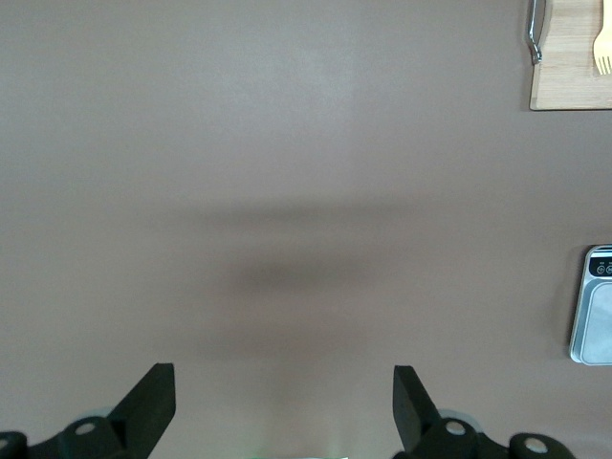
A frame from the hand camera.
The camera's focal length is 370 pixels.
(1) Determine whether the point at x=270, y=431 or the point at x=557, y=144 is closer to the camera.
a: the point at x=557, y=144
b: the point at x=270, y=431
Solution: a
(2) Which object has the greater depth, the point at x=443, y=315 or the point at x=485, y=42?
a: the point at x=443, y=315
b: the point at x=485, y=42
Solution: a
